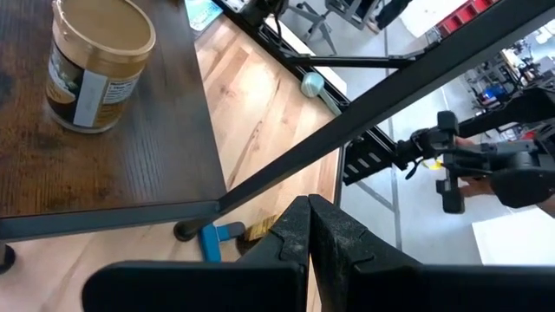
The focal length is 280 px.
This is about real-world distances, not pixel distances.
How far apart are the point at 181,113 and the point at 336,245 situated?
29.8cm

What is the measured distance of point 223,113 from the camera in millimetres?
523

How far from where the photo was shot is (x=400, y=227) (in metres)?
2.206

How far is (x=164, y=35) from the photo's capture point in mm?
364

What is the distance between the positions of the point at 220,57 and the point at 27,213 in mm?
464

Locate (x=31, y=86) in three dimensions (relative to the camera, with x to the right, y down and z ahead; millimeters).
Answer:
(-213, -62, 239)

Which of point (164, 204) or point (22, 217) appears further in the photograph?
point (164, 204)

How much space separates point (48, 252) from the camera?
0.285 metres

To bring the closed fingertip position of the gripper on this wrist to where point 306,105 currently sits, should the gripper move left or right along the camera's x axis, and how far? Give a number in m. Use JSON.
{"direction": "right", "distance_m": 0.060}

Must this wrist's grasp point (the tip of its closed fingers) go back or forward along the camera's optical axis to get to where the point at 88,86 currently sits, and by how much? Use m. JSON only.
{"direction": "forward", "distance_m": 0.088}

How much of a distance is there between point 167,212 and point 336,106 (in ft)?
1.977

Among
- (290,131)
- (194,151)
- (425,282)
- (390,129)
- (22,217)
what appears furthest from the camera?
(390,129)

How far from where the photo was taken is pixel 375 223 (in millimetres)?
2018

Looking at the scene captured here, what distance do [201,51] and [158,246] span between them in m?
0.383

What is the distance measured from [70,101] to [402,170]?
0.895 metres

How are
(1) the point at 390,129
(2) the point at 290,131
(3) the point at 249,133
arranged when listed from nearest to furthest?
(3) the point at 249,133, (2) the point at 290,131, (1) the point at 390,129

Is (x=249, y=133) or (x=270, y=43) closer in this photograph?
(x=249, y=133)

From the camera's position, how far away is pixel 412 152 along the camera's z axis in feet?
2.818

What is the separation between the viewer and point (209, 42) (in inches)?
23.01

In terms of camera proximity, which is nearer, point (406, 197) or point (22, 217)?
point (22, 217)

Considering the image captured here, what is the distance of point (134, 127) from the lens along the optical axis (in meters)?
0.282

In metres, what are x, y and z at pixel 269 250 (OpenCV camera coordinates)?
(-0.002, 0.021, 0.064)

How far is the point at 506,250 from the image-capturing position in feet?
9.354

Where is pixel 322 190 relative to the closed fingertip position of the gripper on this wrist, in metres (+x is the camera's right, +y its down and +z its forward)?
(0.083, 0.050, 0.499)

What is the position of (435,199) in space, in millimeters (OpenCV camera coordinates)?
(1621, 429, 2891)

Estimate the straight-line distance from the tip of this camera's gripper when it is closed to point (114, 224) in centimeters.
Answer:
19.6

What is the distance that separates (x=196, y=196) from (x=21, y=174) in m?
0.137
